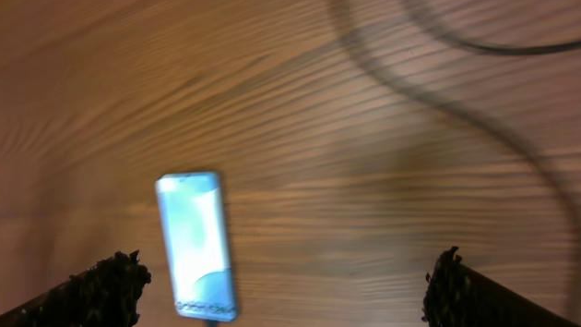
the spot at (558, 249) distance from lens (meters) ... 0.22
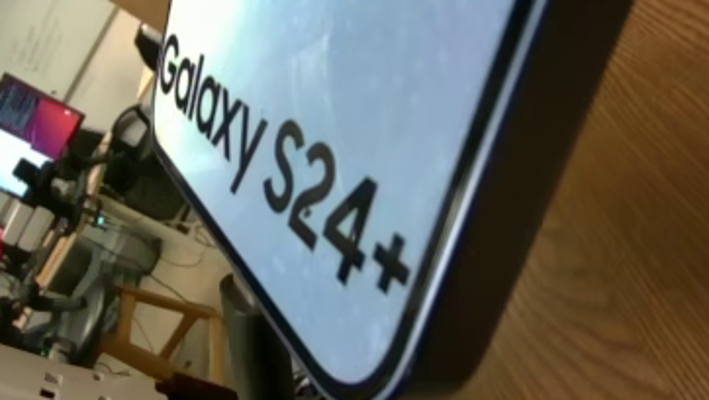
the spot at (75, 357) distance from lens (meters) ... 1.67
